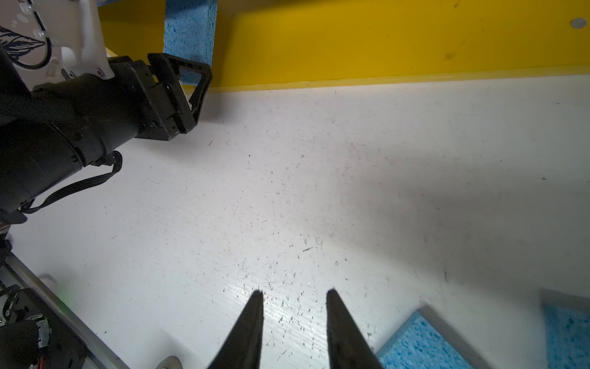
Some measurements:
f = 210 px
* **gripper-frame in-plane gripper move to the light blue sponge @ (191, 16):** 11.6cm to the left / 14.0cm up
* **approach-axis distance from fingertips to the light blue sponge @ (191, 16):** 23.4cm
